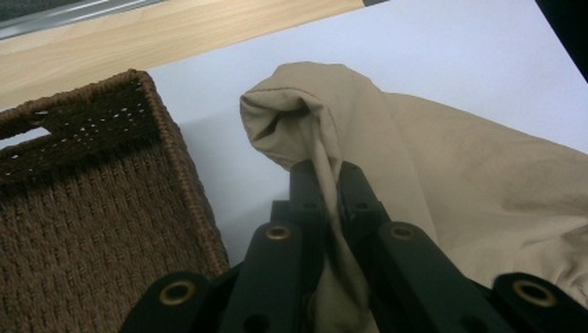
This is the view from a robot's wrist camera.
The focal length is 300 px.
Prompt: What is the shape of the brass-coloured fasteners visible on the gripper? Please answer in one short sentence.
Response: The brass-coloured fasteners are round.

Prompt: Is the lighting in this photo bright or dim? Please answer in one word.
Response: Dim

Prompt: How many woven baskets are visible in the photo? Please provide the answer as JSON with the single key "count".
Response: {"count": 1}

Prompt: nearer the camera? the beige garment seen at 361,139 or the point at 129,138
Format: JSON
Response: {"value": "beige garment seen at 361,139"}

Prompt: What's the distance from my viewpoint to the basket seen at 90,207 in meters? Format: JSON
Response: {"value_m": 0.312}

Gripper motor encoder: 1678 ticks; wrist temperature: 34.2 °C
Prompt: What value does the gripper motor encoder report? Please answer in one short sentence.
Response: The gripper motor encoder reports 1678 ticks.

